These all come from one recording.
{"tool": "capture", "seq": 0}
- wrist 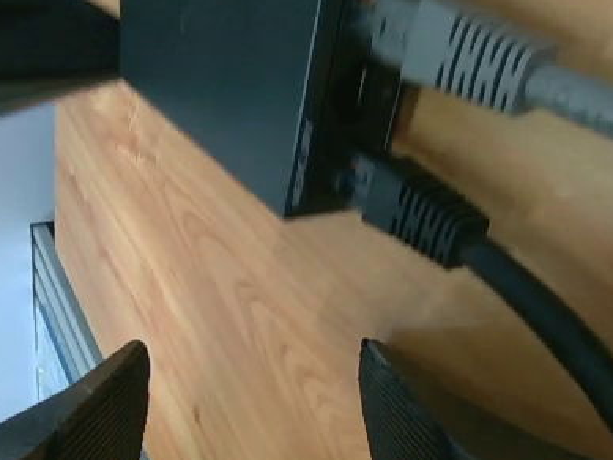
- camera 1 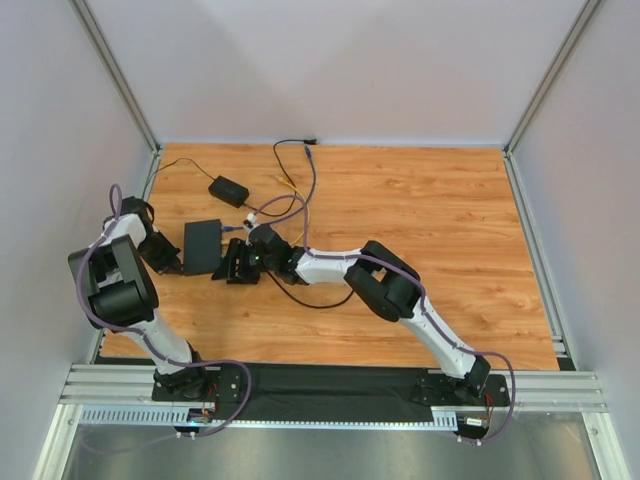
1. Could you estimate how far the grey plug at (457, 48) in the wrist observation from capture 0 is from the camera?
approx. 9.9 centimeters
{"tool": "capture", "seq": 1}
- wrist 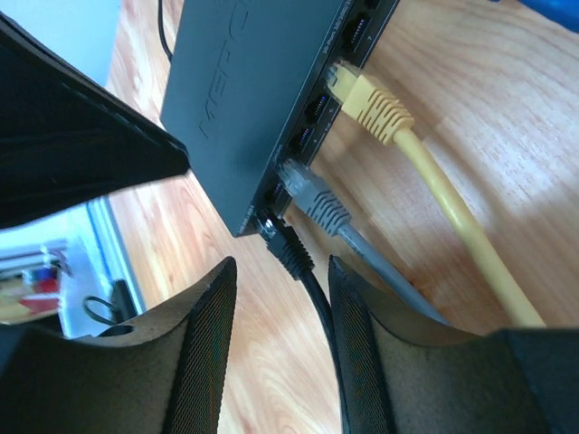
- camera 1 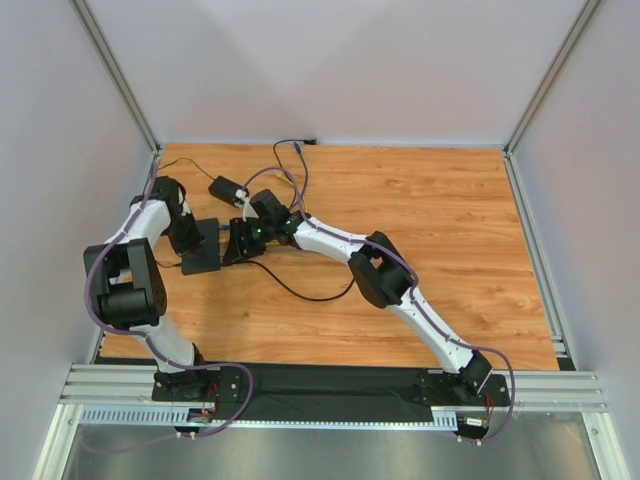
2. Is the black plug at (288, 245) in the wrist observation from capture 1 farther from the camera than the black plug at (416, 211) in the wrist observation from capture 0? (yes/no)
yes
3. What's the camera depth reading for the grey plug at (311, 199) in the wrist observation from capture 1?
approx. 13.3 centimeters
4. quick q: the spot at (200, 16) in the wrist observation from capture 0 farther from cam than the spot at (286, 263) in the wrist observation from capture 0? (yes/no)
no
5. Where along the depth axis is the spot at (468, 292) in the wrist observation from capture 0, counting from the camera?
approx. 12.4 centimeters
